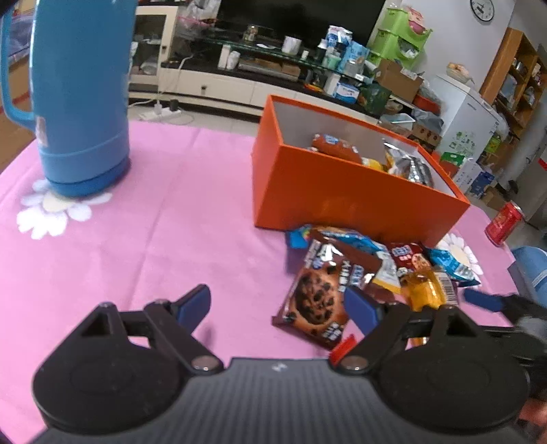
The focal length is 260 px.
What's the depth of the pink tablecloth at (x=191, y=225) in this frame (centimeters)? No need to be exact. 26 cm
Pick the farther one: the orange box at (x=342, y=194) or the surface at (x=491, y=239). The surface at (x=491, y=239)
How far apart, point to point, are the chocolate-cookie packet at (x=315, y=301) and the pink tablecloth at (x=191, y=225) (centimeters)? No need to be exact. 15 cm
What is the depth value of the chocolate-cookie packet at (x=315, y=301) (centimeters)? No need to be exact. 20 cm
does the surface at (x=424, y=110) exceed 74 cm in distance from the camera Yes
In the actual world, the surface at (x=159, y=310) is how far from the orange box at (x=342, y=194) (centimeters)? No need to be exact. 21 cm
